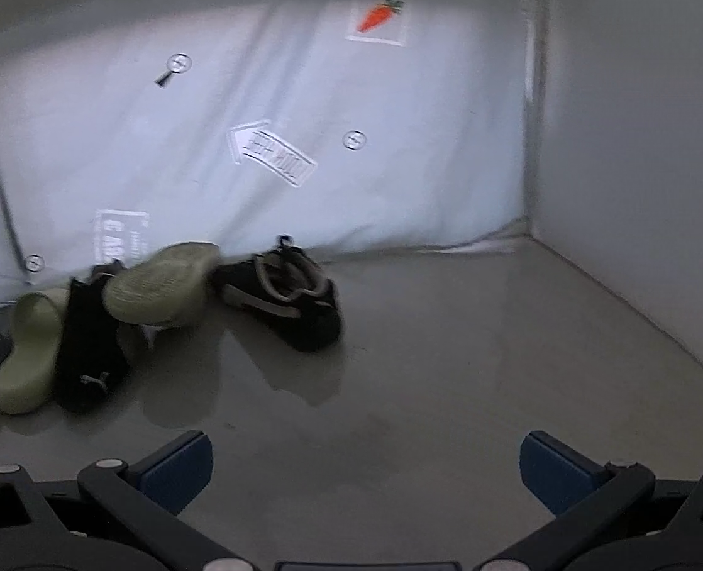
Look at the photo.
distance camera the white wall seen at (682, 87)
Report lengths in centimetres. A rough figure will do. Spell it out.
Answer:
Forty-four centimetres
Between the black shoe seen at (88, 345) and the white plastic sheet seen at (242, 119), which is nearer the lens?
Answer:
The black shoe
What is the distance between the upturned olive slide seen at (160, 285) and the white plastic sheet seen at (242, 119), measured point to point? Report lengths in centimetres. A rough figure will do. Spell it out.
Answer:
Twenty-seven centimetres
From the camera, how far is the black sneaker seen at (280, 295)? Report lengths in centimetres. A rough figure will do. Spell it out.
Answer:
Fifty-two centimetres
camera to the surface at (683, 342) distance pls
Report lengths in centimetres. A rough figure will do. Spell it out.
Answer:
Fifty centimetres
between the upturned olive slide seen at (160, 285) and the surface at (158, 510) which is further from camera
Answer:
The upturned olive slide seen at (160, 285)
